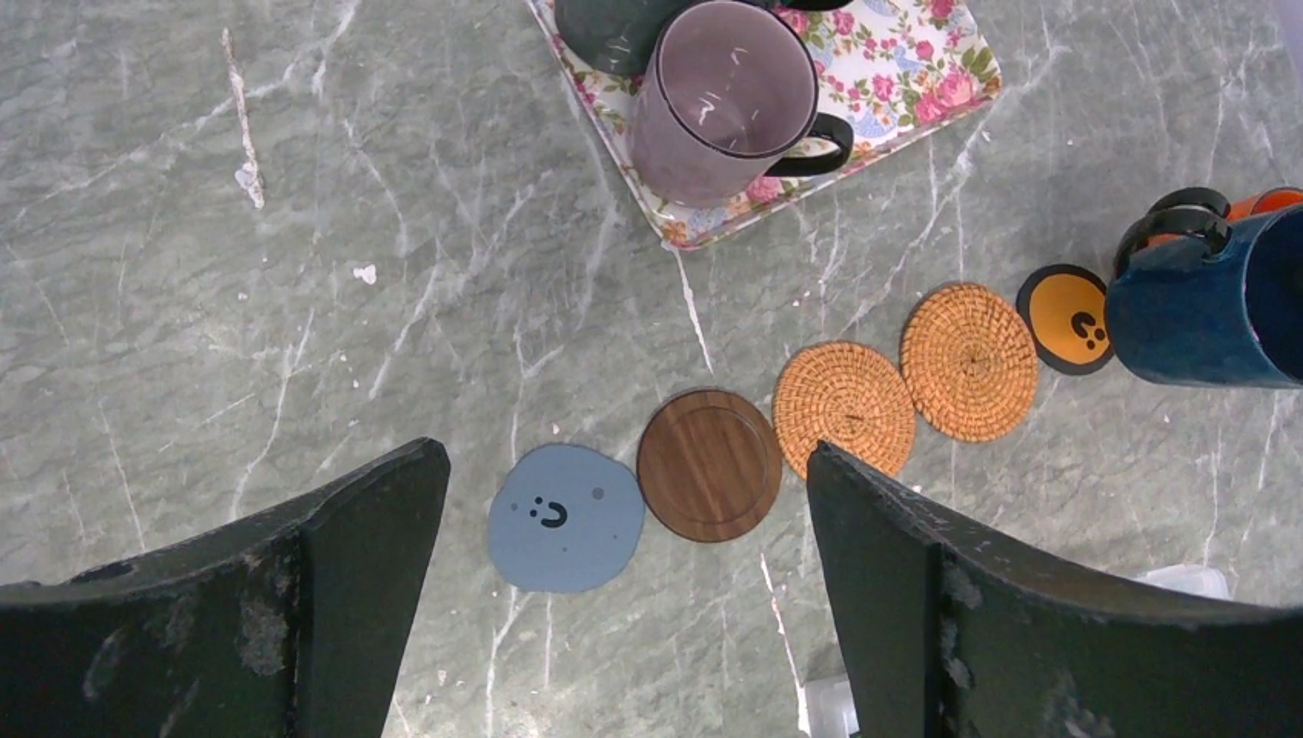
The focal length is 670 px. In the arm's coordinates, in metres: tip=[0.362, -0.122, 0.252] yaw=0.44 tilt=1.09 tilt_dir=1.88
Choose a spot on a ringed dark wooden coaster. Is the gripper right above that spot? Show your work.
Ringed dark wooden coaster: at (707, 449)
Spot straight below the gripper: (534, 479)
Error right in the image ~ 0.100 m
Error up in the image ~ 0.019 m
Image right, in the arm's axes = (cos(yaw), sin(yaw)) = (cos(0.44), sin(0.44)) = (0.905, 0.426)
Image up, in the arm's axes = (-sin(yaw), cos(yaw)) = (-0.426, 0.905)
Move = error right * image right + error up * image up = 0.100 * (0.905, 0.426) + 0.019 * (-0.426, 0.905) = (0.082, 0.060) m
New position = tip + move = (0.362, -0.122) + (0.082, 0.060) = (0.444, -0.062) m
Distance to move = sqrt(0.082**2 + 0.060**2) = 0.102 m
Lined up (within 0.02 m)? 0.102 >= 0.02, so no
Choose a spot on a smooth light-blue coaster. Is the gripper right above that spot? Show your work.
Smooth light-blue coaster: at (567, 511)
Spot straight below the gripper: (534, 479)
Error right in the image ~ 0.019 m
Error up in the image ~ -0.018 m
Image right, in the arm's axes = (cos(yaw), sin(yaw)) = (cos(0.44), sin(0.44)) = (0.905, 0.426)
Image up, in the arm's axes = (-sin(yaw), cos(yaw)) = (-0.426, 0.905)
Move = error right * image right + error up * image up = 0.019 * (0.905, 0.426) + (-0.018) * (-0.426, 0.905) = (0.025, -0.008) m
New position = tip + move = (0.362, -0.122) + (0.025, -0.008) = (0.387, -0.130) m
Distance to move = sqrt(0.025**2 + (-0.008)**2) = 0.026 m
Lined up (within 0.02 m)? 0.026 >= 0.02, so no
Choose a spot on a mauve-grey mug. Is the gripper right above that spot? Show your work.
Mauve-grey mug: at (726, 103)
Spot straight below the gripper: (534, 479)
Error right in the image ~ 0.098 m
Error up in the image ~ 0.222 m
Image right, in the arm's axes = (cos(yaw), sin(yaw)) = (cos(0.44), sin(0.44)) = (0.905, 0.426)
Image up, in the arm's axes = (-sin(yaw), cos(yaw)) = (-0.426, 0.905)
Move = error right * image right + error up * image up = 0.098 * (0.905, 0.426) + 0.222 * (-0.426, 0.905) = (-0.006, 0.243) m
New position = tip + move = (0.362, -0.122) + (-0.006, 0.243) = (0.356, 0.121) m
Distance to move = sqrt((-0.006)**2 + 0.243**2) = 0.243 m
Lined up (within 0.02 m)? 0.243 >= 0.02, so no
